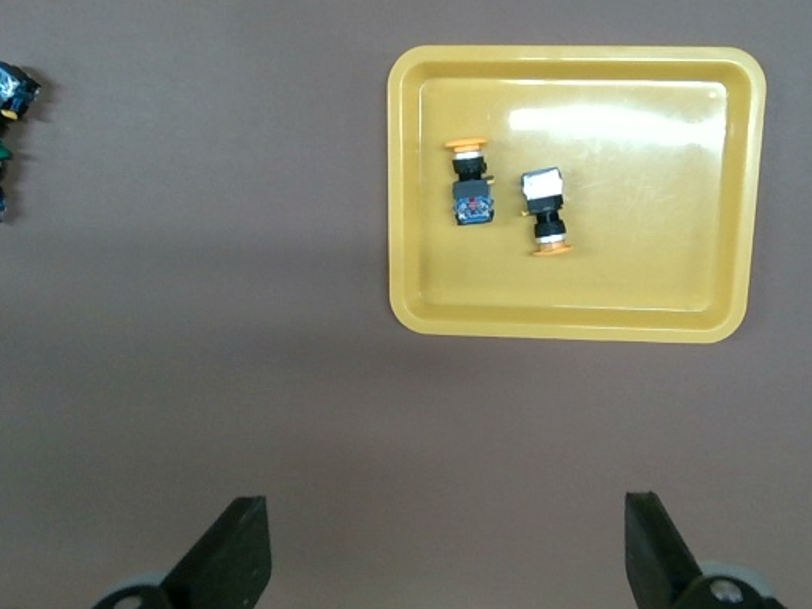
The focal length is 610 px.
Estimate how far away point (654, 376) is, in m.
0.596
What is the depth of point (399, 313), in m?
0.583
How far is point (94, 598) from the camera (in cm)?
68.7
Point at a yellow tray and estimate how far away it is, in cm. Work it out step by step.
Pixel: (657, 273)
Opposite edges: (389, 191), (756, 196)
Size in pixels = sqrt((756 - 389)**2 + (196 - 191)**2) = 367 px
Real size ~ 33.4 cm
Distance = focal length * real size / size in pixels = 610 * 33.4 / 367 = 55.5 cm
